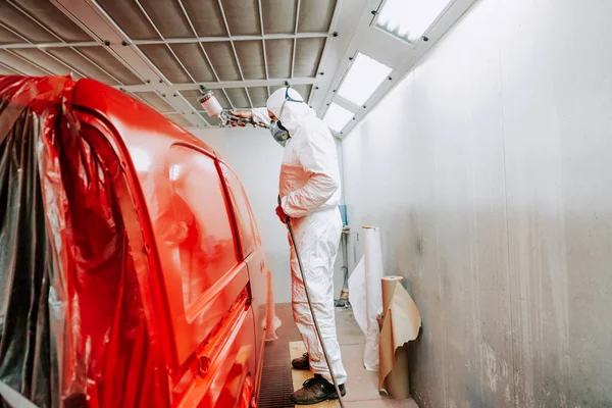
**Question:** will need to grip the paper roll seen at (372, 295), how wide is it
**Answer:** 0.10 metres.

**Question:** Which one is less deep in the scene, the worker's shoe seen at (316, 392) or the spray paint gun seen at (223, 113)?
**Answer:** The worker's shoe.

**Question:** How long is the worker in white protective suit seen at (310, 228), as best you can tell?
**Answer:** 1.66 metres.

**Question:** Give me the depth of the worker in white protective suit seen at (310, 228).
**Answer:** 2.17 metres.

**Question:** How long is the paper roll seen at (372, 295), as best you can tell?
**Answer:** 0.90 metres.

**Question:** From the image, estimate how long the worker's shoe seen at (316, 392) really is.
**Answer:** 0.30 metres.

